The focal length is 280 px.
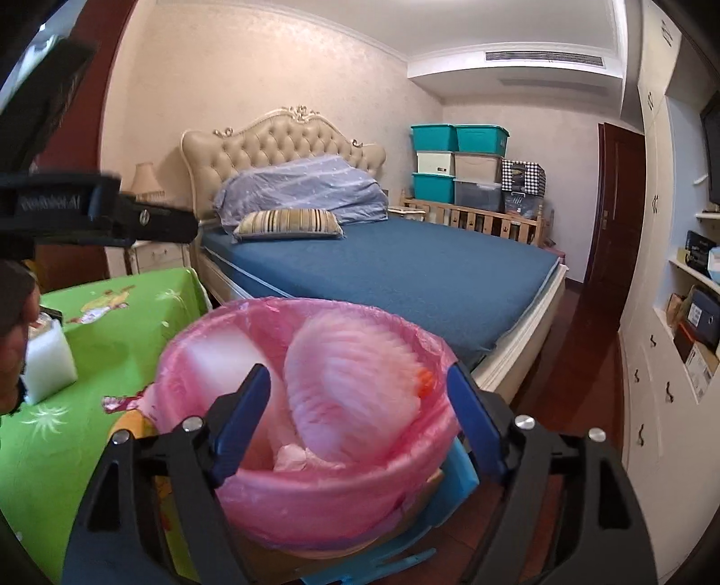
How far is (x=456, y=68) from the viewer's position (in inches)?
91.50

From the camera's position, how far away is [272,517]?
0.106 meters

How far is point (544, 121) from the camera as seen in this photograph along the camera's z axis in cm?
245.8

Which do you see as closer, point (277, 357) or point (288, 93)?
point (277, 357)

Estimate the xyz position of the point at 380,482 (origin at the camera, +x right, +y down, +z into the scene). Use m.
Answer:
(0.011, 0.091, 0.113)

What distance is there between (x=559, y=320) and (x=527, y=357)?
170.6cm

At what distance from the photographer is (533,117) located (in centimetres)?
254.7

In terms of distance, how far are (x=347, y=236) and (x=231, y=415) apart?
1.434 meters

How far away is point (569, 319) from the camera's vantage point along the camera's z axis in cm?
197.1

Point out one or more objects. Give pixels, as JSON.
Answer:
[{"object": "white foam-like block", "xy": [47, 360]}]

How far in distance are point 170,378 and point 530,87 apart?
4.058m

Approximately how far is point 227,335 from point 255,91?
2.452 m

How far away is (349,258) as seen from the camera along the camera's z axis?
1061mm

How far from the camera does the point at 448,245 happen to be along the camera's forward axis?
1.404 metres

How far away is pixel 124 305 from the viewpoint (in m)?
0.320

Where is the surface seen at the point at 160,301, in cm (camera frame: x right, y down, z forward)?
(-30.1, 0.8, 34.1)

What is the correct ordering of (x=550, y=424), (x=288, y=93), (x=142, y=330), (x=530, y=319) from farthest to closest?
(x=288, y=93), (x=550, y=424), (x=530, y=319), (x=142, y=330)

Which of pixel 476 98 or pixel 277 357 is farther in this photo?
pixel 476 98
